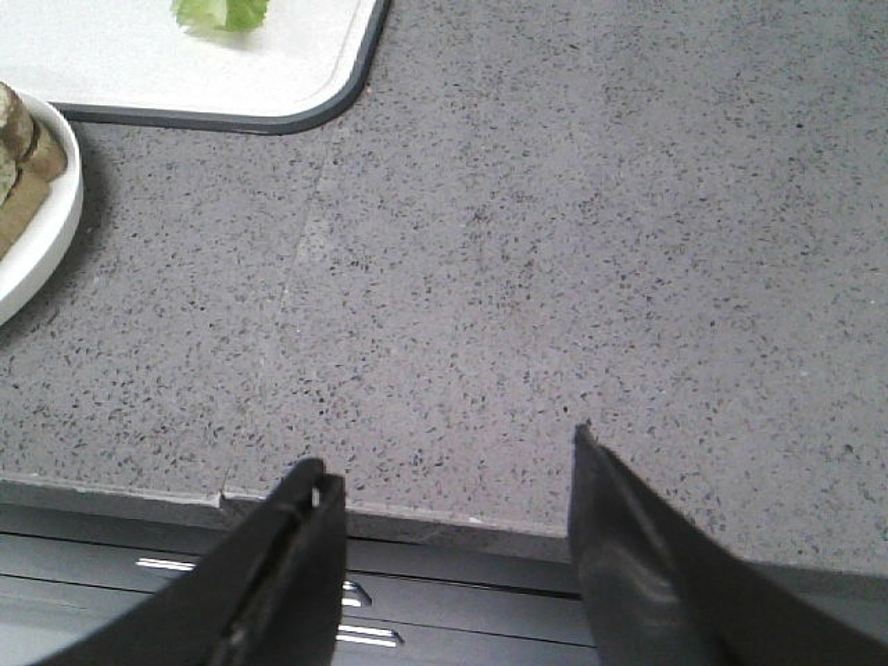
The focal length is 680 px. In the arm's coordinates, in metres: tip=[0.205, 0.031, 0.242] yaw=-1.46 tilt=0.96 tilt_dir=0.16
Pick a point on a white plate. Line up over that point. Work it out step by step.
White plate: at (35, 255)
Where the gripper would land: (488, 643)
Offset right in the picture ~ -0.190 m
Offset up in the picture ~ 0.155 m
Picture right, in the arm's axes = (cos(yaw), sin(yaw)) = (cos(-1.46), sin(-1.46)) = (0.111, -0.994)
Picture up, in the arm's axes = (-sin(yaw), cos(yaw)) = (0.994, 0.111)
Move = offset right * picture right + offset up * picture up = -0.190 * (0.111, -0.994) + 0.155 * (0.994, 0.111) = (0.133, 0.206) m
Target = tip + move = (0.205, 0.031) + (0.133, 0.206) = (0.338, 0.237) m
Distance to move = sqrt(0.133**2 + 0.206**2) = 0.245 m
Already lined up (within 0.02 m)? 0.245 >= 0.02, so no
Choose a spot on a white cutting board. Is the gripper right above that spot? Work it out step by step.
White cutting board: at (118, 54)
Where the gripper would land: (488, 643)
Offset right in the picture ~ -0.198 m
Offset up in the picture ~ 0.312 m
Picture right, in the arm's axes = (cos(yaw), sin(yaw)) = (cos(-1.46), sin(-1.46)) = (0.111, -0.994)
Picture up, in the arm's axes = (-sin(yaw), cos(yaw)) = (0.994, 0.111)
Move = offset right * picture right + offset up * picture up = -0.198 * (0.111, -0.994) + 0.312 * (0.994, 0.111) = (0.288, 0.231) m
Target = tip + move = (0.205, 0.031) + (0.288, 0.231) = (0.493, 0.262) m
Distance to move = sqrt(0.288**2 + 0.231**2) = 0.369 m
Lined up (within 0.02 m)? 0.369 >= 0.02, so no
